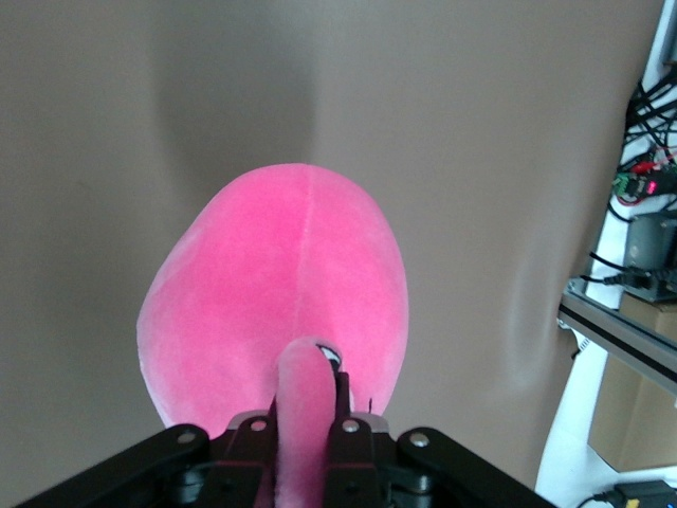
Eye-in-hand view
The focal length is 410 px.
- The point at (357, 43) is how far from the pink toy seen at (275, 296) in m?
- Roughly 0.385 m
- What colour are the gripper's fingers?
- Black
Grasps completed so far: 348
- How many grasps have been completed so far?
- 348 grasps
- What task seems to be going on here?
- Picking up a plush toy
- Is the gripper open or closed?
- The gripper is closed around part of the item it is holding.
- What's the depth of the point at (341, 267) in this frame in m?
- Roughly 0.180 m
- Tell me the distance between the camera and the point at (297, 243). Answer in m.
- Roughly 0.180 m
